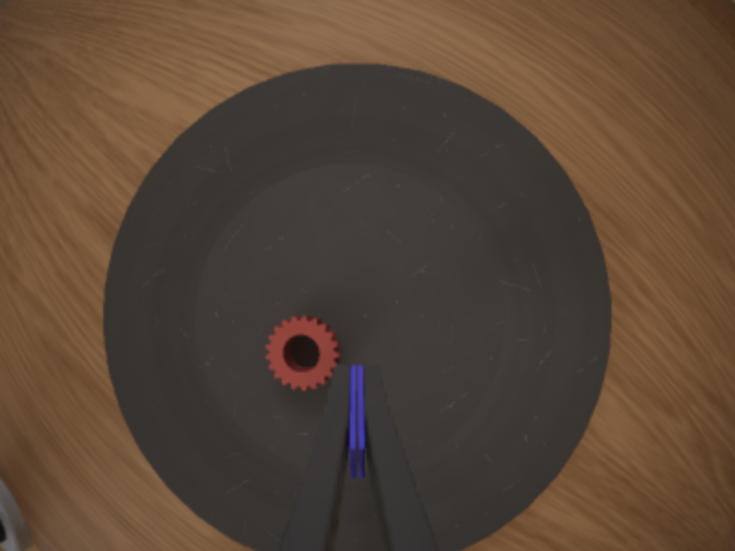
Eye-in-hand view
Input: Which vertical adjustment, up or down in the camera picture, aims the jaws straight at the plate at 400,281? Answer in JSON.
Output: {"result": "up"}
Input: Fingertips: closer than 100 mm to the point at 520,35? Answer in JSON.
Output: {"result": false}
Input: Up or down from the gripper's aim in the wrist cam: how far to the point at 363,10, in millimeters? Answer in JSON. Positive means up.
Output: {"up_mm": 177}
